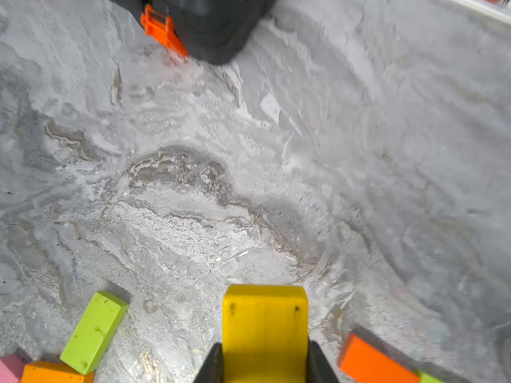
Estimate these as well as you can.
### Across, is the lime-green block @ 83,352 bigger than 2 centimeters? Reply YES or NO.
YES

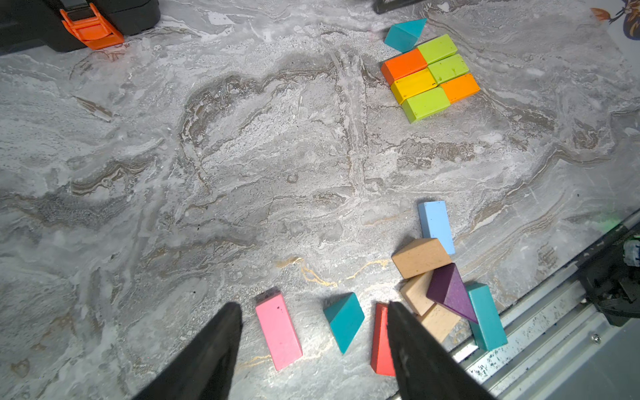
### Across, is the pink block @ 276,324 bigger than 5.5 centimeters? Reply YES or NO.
NO

